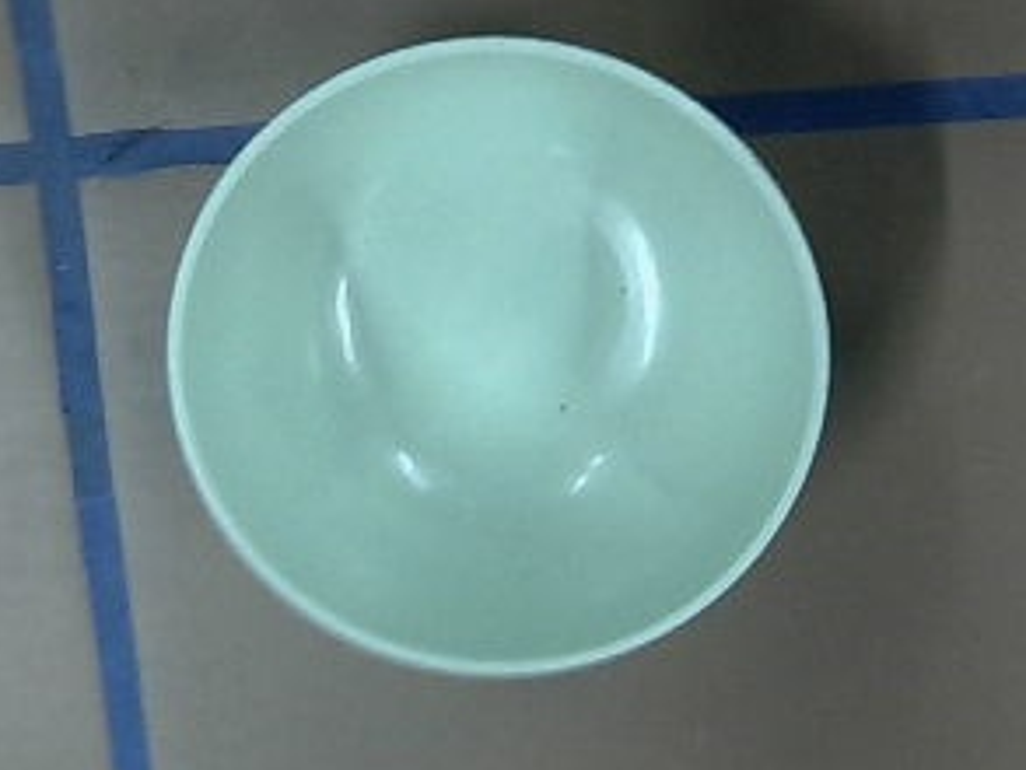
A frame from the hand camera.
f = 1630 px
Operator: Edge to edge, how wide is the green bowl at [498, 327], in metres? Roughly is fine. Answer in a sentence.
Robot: The true width of the green bowl at [498, 327] is 0.13 m.
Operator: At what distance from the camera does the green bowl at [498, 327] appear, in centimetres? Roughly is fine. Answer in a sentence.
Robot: From where the picture was taken, the green bowl at [498, 327] is about 38 cm away.
